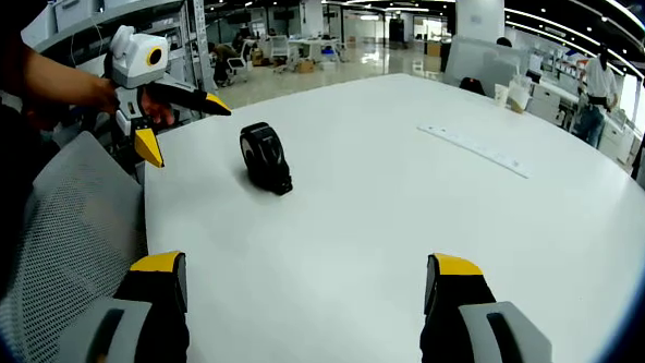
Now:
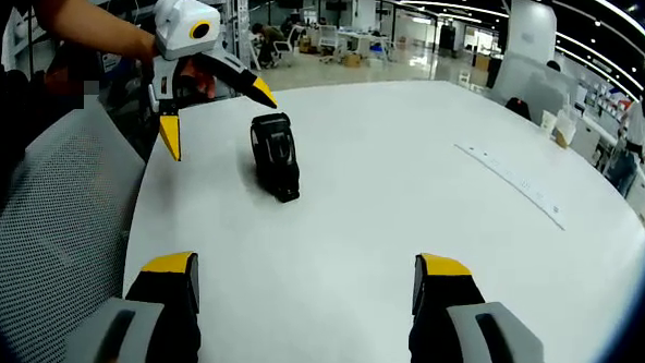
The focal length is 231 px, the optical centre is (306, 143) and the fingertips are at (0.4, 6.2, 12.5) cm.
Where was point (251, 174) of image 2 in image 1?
[245, 178]
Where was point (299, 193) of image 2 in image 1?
[292, 186]
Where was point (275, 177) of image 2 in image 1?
[268, 175]
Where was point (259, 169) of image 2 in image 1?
[251, 172]
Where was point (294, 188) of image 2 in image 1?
[287, 181]
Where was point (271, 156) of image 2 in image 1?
[265, 158]
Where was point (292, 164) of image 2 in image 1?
[282, 162]
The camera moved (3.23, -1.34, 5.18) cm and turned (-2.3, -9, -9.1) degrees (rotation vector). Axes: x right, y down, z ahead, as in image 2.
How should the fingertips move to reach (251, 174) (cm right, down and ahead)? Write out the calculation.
In image 1: (245, 178)
Lens distortion: small
Corrected for the turn = (245, 178) rotated by (2.3, 9, 9.1) degrees = (279, 161)
Shift in x = 279 - 251 = 28 px
Pixels from centre = 279 - 306 = -27 px
Depth = (focal length * move right - pixels from centre * move ahead) / shift = (231 * 3.23 - (-27) * 5.18) / 28 = (746.13 - (-139.86)) / 28 = 885.99 / 28 = 31.6 cm
Right of the camera ≈ -7.8 cm
Down from the camera ≈ 4.5 cm
Offset = (right, down, depth) - fingertips = (-7.8, 4.5, 31.6) - (0.4, 6.2, 12.5) = (-8.2, -1.7, 19.1) cm
Between the fingers? no
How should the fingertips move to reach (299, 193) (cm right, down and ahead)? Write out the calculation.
In image 1: (292, 186)
Lens distortion: small
Corrected for the turn = (292, 186) rotated by (2.3, 9, 9.1) degrees = (322, 177)
Shift in x = 322 - 299 = 23 px
Pixels from centre = 322 - 306 = 16 px
Depth = (focal length * move right - pixels from centre * move ahead) / shift = (231 * 3.23 - 16 * 5.18) / 23 = (746.13 - 82.88) / 23 = 663.25 / 23 = 28.8 cm
Right of the camera ≈ -1.0 cm
Down from the camera ≈ 6.4 cm
Offset = (right, down, depth) - fingertips = (-1.0, 6.4, 28.8) - (0.4, 6.2, 12.5) = (-1.4, 0.2, 16.3) cm
Between the fingers? no
